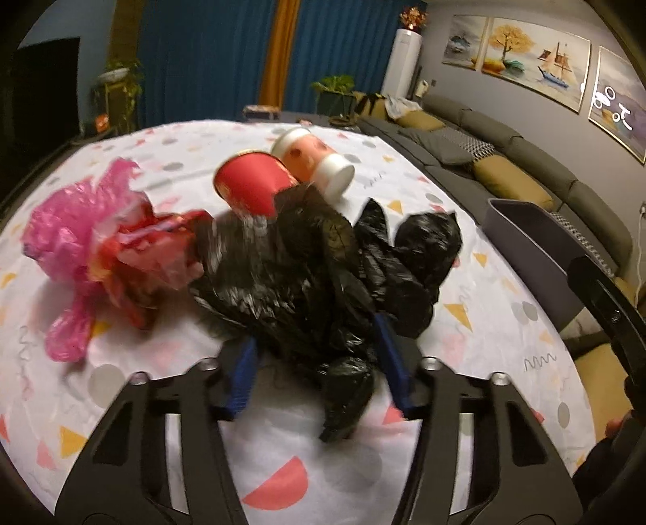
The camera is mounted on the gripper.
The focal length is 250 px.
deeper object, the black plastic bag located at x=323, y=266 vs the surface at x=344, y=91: The surface at x=344, y=91.
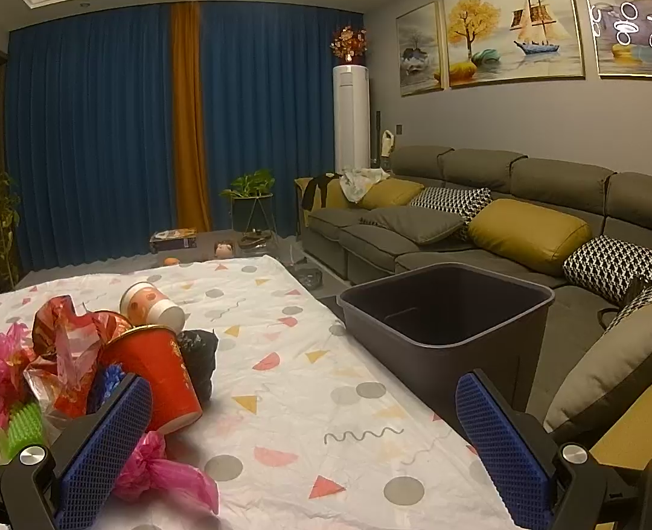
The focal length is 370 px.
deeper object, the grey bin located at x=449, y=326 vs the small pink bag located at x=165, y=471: The grey bin.
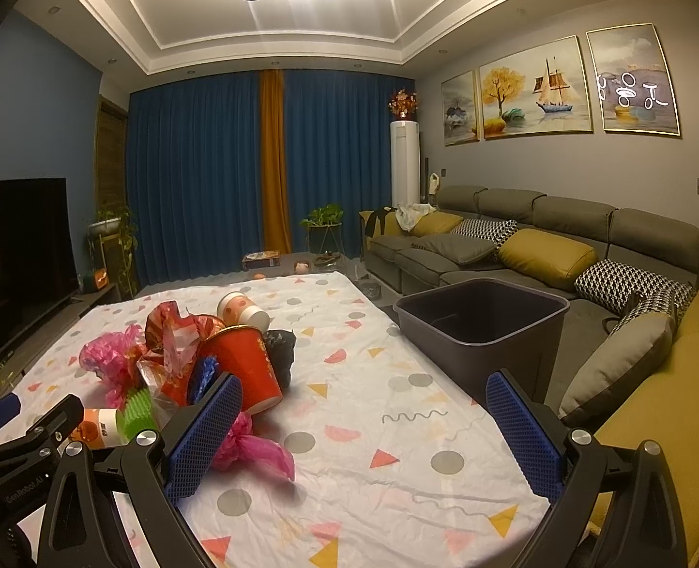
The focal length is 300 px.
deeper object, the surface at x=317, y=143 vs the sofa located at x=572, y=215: The surface at x=317, y=143.
